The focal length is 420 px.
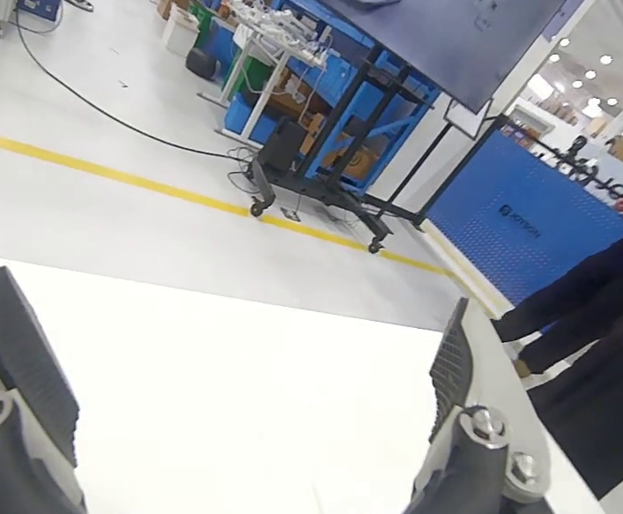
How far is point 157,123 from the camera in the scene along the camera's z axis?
105.65 inches

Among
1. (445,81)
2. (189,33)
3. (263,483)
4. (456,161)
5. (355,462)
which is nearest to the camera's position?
(263,483)

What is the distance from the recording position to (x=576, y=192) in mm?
3047

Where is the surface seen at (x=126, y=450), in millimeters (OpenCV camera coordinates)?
(-141, 149, 298)

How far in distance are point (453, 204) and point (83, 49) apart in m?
3.212

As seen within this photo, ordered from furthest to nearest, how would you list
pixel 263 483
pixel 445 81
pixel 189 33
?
pixel 189 33
pixel 445 81
pixel 263 483

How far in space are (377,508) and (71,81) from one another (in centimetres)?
289.5

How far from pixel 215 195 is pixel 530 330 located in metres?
1.876

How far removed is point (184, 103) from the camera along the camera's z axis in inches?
130.01

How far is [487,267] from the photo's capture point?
11.367ft

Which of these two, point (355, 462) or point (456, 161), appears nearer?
point (355, 462)

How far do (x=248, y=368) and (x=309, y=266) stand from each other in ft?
6.163

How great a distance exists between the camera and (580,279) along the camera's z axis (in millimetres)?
2224

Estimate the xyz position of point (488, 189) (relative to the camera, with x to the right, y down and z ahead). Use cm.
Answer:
(141.4, -53.3, 360.9)

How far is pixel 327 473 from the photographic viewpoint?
1.298 ft

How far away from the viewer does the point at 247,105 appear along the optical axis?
336.9 cm

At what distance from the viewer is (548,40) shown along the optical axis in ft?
10.362

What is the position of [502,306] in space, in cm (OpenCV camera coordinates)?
(142.3, 37.3, 331.3)

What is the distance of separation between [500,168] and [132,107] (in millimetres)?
2810

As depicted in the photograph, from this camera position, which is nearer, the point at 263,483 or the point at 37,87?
the point at 263,483

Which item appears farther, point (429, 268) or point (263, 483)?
point (429, 268)

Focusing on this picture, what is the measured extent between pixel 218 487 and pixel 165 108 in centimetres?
309.8

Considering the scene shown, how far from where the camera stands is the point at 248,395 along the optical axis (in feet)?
1.350
